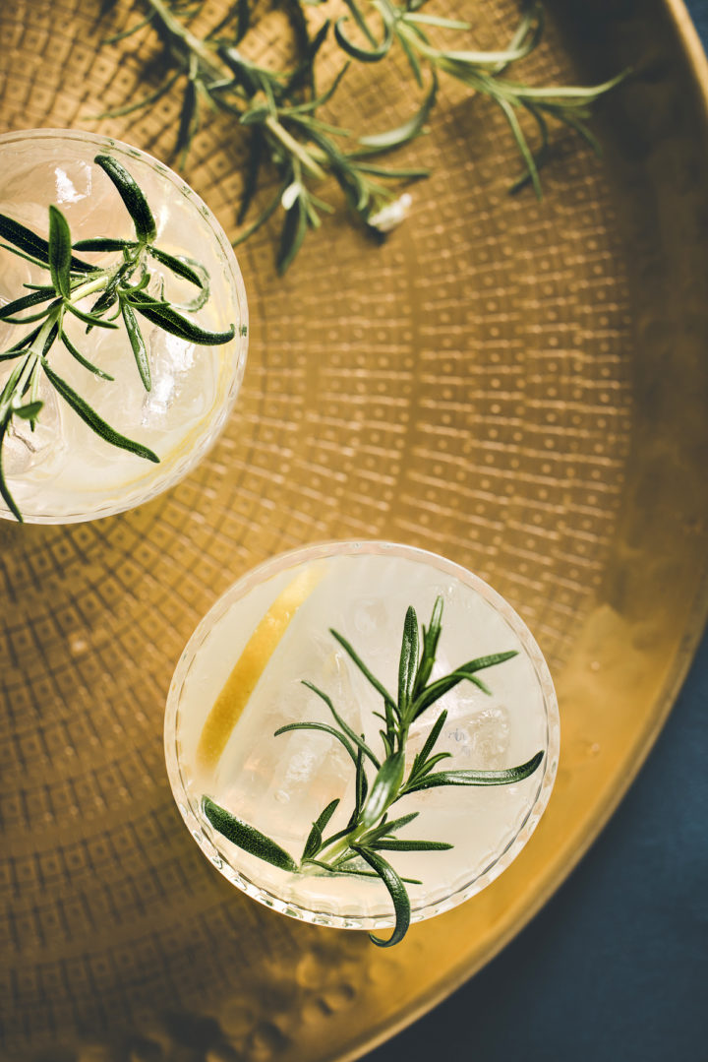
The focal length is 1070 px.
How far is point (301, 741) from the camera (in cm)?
24.1
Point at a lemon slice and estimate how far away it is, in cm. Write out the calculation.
Position in the image: (251, 669)
Edges: (198, 763), (310, 567)
Apparent size = √((310 − 198)² + (763 − 567)²) = 226 px
Real size ≈ 5.1 cm
Distance from the camera = focal length × real size ÷ apparent size = 1070 × 5.1 ÷ 226 = 24.1 cm
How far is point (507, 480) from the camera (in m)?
0.288
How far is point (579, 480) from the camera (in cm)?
29.2
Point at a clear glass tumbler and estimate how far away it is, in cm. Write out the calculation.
Position in the image: (318, 765)
Edges: (174, 675), (553, 778)
Apparent size = √((553 − 174)² + (778 − 675)²) = 393 px
Real size ≈ 9.2 cm
Distance from the camera = focal length × real size ÷ apparent size = 1070 × 9.2 ÷ 393 = 25.0 cm
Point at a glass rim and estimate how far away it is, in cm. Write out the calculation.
Position in the image: (212, 838)
Edges: (164, 733), (560, 729)
Apparent size = √((560 − 164)² + (733 − 729)²) = 396 px
Real size ≈ 9.4 cm
Distance from the camera = focal length × real size ÷ apparent size = 1070 × 9.4 ÷ 396 = 25.4 cm
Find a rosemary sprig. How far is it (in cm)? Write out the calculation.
Position in the image: (386, 779)
Edges: (310, 871), (441, 600)
Apparent size = √((441 − 310)² + (871 − 600)²) = 301 px
Real size ≈ 6.1 cm
Distance from the camera = focal length × real size ÷ apparent size = 1070 × 6.1 ÷ 301 = 21.7 cm
